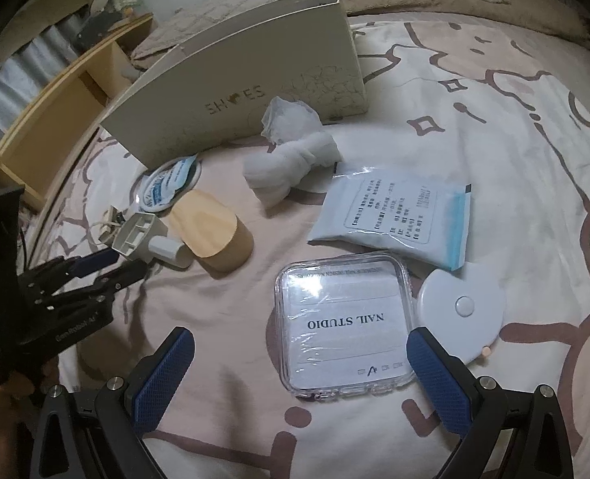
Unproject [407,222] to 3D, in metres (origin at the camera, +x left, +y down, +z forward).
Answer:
(-0.066, -0.011, 0.138)

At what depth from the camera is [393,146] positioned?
171 millimetres

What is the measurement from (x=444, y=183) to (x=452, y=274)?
0.214 feet

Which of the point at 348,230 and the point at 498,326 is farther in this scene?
the point at 348,230

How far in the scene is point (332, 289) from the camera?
0.441 feet

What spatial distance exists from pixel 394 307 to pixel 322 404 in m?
0.063

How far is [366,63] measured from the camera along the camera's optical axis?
25.9cm

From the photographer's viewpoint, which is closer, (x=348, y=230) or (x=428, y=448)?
(x=428, y=448)

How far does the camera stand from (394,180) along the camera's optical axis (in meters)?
0.155

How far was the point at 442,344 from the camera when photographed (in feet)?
0.313

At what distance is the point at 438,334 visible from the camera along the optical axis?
3.87 inches

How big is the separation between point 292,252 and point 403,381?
0.321ft

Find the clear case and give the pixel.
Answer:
(345, 328)

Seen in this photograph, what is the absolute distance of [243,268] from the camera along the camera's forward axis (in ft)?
0.524

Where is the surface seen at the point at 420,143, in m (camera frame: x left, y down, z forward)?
(-0.095, -0.075, 0.164)

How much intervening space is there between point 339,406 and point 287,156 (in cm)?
15.3

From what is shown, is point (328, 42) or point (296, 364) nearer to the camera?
point (296, 364)

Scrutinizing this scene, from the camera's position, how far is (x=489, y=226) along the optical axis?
11.8cm
